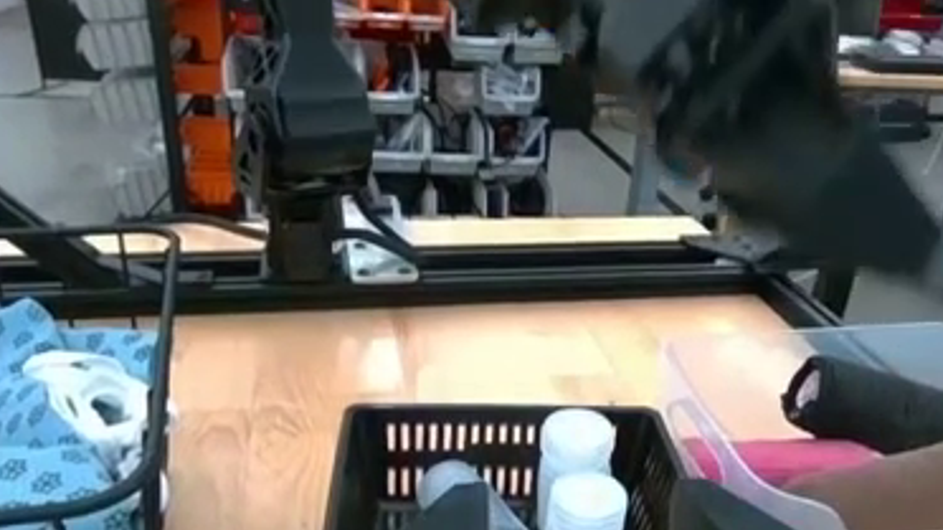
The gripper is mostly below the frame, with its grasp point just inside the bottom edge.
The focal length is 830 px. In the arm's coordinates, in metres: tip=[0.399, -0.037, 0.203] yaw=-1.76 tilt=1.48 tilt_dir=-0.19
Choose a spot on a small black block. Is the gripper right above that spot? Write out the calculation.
Small black block: at (880, 407)
Going straight down, the gripper lands: below the picture
Error right in the picture ≈ 0.188 m
Error up in the picture ≈ 0.282 m
Picture right, in the arm's axes = (cos(yaw), sin(yaw)) = (cos(-1.76), sin(-1.76)) = (-0.188, -0.982)
Picture up, in the arm's axes = (-sin(yaw), cos(yaw)) = (0.982, -0.188)
Move = error right × picture right + error up × picture up = 0.188 × (-0.188, -0.982) + 0.282 × (0.982, -0.188) = (0.242, -0.238) m
New position = tip + move = (0.399, -0.037) + (0.242, -0.238) = (0.641, -0.275) m
Length of the move = √(0.242² + (-0.238)²) = 0.339 m
Lined up (within 0.02 m)? 0.339 ≥ 0.02, so no
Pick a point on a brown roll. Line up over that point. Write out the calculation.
Brown roll: at (923, 493)
Going straight down, the gripper lands: below the picture
Error right in the picture ≈ 0.171 m
Error up in the picture ≈ 0.199 m
Picture right, in the arm's axes = (cos(yaw), sin(yaw)) = (cos(-1.76), sin(-1.76)) = (-0.188, -0.982)
Picture up, in the arm's axes = (-sin(yaw), cos(yaw)) = (0.982, -0.188)
Move = error right × picture right + error up × picture up = 0.171 × (-0.188, -0.982) + 0.199 × (0.982, -0.188) = (0.163, -0.205) m
New position = tip + move = (0.399, -0.037) + (0.163, -0.205) = (0.562, -0.242) m
Length of the move = √(0.163² + (-0.205)²) = 0.262 m
Lined up to begin with (within 0.02 m)? 0.262 ≥ 0.02, so no
